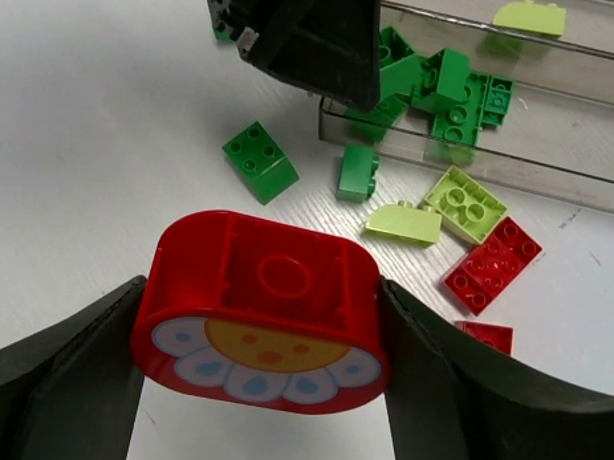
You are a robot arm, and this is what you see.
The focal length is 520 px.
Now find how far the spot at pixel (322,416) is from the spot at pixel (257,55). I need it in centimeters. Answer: ~24 centimetres
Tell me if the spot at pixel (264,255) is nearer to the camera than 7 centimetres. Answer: No
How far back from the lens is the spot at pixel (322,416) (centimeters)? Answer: ~35 centimetres
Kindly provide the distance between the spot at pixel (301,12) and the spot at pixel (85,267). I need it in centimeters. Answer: ~25 centimetres
